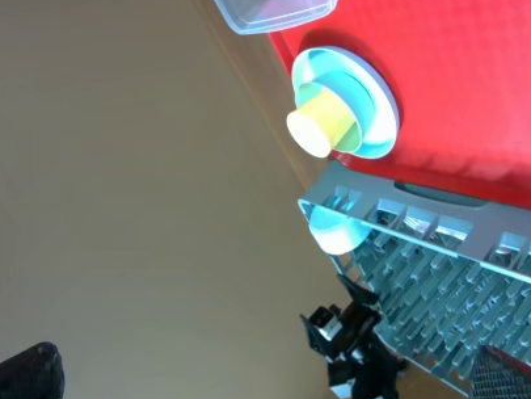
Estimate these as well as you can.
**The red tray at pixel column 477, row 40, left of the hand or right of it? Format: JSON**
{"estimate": "right"}

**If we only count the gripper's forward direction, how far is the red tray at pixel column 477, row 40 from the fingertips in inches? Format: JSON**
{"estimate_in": 14.2}

